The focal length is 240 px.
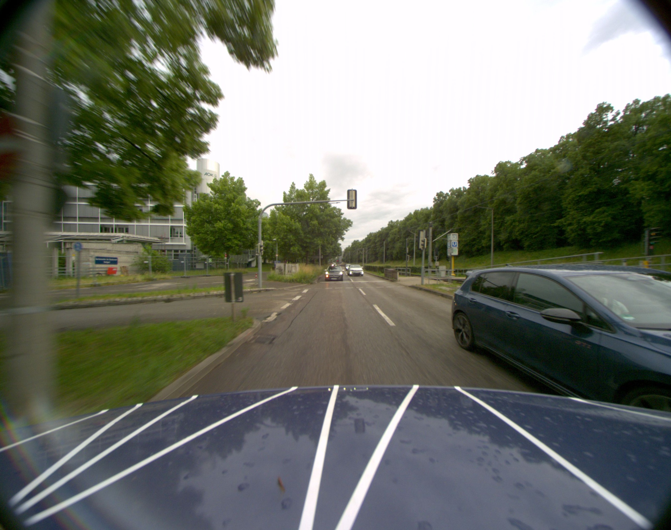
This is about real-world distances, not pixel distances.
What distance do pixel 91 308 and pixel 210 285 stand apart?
748 cm

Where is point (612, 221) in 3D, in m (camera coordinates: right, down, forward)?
(30.44, -5.12, 25.97)

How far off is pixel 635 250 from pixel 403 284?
2680 cm

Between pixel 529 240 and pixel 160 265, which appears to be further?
pixel 529 240

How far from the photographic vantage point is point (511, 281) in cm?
371

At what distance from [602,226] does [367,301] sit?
3379cm

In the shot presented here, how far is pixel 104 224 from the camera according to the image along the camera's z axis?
43421 mm

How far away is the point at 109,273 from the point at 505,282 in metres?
34.2

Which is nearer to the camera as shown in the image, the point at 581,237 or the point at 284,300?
the point at 284,300

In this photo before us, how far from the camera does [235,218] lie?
99.2ft

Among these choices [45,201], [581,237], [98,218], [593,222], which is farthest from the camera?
[98,218]

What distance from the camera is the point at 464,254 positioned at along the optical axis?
53.1 meters

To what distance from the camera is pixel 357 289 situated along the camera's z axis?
15.1 m

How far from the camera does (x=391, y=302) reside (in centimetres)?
1012

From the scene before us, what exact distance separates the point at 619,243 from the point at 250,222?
1802 inches

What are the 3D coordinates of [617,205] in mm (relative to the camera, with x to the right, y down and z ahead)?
(31662, -7064, 26634)

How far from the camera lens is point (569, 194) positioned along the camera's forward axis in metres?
30.3

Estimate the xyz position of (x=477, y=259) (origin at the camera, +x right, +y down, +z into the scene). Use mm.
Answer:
(27834, -1649, 46598)

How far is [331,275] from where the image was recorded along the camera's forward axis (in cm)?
2167

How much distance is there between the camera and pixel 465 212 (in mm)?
52316

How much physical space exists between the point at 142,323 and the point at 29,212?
6.40 meters

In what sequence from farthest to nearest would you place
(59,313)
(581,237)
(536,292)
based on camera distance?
(581,237) > (59,313) > (536,292)

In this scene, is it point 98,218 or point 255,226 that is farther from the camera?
point 98,218
